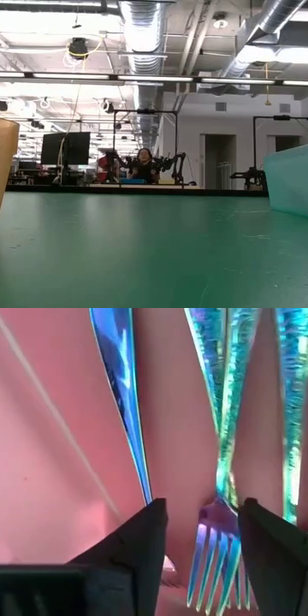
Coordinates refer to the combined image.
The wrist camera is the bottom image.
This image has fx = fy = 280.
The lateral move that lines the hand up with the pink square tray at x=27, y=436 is 8.7 centimetres to the left.
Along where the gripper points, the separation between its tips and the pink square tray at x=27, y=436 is 4.3 centimetres.
